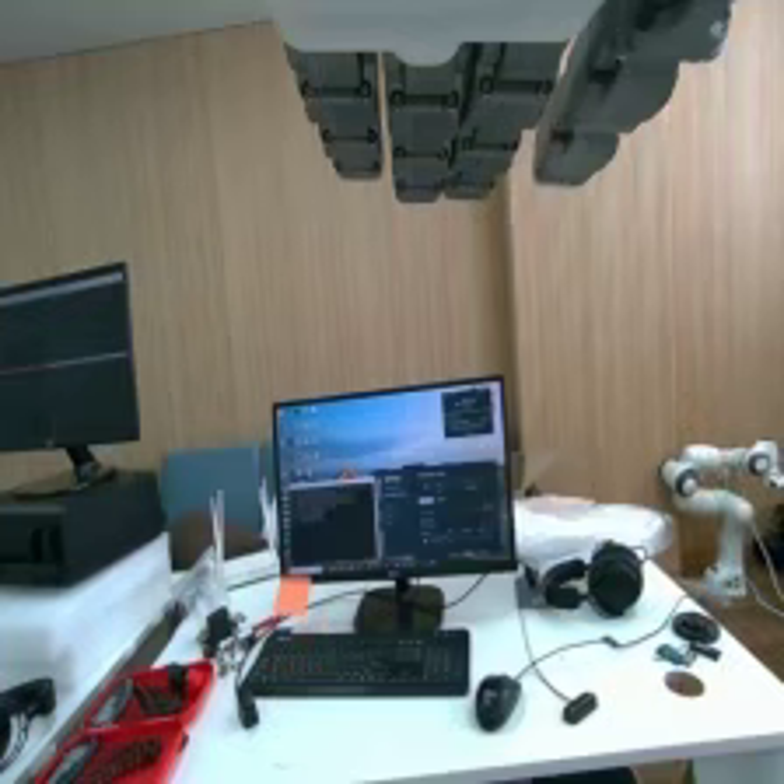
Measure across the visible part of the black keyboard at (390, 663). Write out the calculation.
Physical size ≈ 43.2 cm
Endpoints: (257, 663), (467, 663)
Size in pixels = 467 − 257 = 210 px
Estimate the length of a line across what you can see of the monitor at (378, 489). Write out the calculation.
Physical size ≈ 53.8 cm
Endpoints: (279, 498), (509, 479)
Size in pixels = √((509 − 279)² + (498 − 479)²) = 231 px
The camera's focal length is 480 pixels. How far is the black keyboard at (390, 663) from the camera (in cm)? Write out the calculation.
Depth = focal length × physical size / size in pixels = 480 × 43.2 / 210 = 98.7 cm
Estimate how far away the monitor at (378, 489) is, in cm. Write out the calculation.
Depth = focal length × physical size / size in pixels = 480 × 53.8 / 231 = 111.8 cm
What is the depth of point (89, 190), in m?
2.871
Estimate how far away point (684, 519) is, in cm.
274.1
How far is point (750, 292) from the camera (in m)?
2.566
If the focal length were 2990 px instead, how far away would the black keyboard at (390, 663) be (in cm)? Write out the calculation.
Depth = focal length × physical size / size in pixels = 2990 × 43.2 / 210 = 615.1 cm
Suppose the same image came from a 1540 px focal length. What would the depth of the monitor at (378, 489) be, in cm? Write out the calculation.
Depth = focal length × physical size / size in pixels = 1540 × 53.8 / 231 = 358.7 cm
